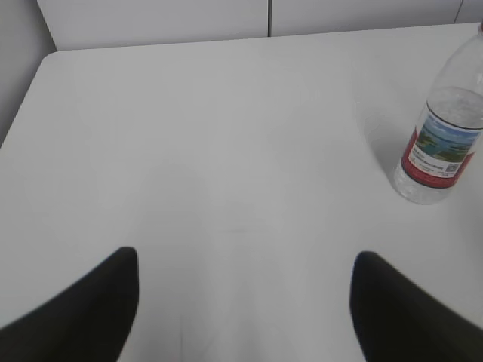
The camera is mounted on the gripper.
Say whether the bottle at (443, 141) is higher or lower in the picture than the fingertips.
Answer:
higher
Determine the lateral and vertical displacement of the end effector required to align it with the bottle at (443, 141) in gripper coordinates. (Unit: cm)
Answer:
19.1cm to the right / 2.9cm down
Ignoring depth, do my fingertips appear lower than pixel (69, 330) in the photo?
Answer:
no
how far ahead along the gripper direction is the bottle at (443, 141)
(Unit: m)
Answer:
0.249m
